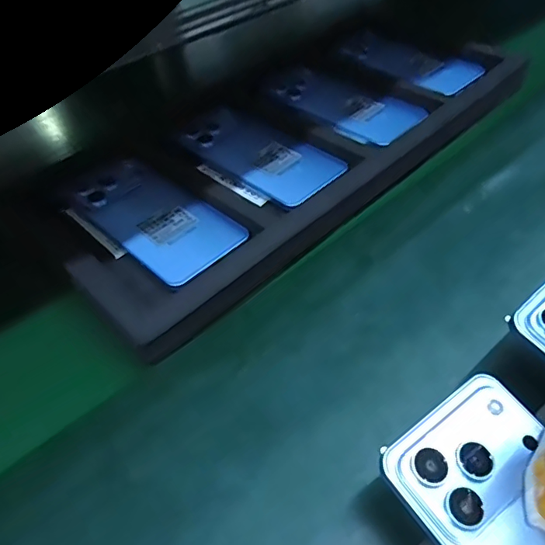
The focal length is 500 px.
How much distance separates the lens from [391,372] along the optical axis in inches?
11.84

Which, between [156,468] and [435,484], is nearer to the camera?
[435,484]

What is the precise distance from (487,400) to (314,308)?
0.421 feet

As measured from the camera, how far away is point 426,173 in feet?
1.371

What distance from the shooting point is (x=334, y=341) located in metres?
0.319

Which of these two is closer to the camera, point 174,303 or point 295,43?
point 174,303

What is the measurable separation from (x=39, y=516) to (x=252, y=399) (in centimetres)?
12.4

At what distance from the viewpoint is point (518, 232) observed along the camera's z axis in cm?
38.0

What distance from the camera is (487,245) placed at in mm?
373

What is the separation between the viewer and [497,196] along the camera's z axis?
1.320 ft

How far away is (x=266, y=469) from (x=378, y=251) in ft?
0.578

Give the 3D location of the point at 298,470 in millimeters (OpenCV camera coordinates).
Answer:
(14, 105, 265)

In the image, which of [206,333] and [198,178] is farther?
[198,178]

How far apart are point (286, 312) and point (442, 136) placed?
22.6cm

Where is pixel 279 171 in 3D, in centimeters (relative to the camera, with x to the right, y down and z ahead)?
(0.6, -8.7, 42.4)

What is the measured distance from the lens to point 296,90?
1.670ft

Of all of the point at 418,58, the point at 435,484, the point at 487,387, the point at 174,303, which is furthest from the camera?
the point at 418,58

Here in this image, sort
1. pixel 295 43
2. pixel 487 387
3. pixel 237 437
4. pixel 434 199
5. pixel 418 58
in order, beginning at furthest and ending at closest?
pixel 295 43 → pixel 418 58 → pixel 434 199 → pixel 237 437 → pixel 487 387

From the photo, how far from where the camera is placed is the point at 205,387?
295 millimetres

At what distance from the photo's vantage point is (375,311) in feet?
1.091

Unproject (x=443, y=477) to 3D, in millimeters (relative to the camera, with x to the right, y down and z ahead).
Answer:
(74, 89, 216)

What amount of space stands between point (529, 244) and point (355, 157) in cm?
15.2

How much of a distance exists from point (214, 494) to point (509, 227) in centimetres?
28.9
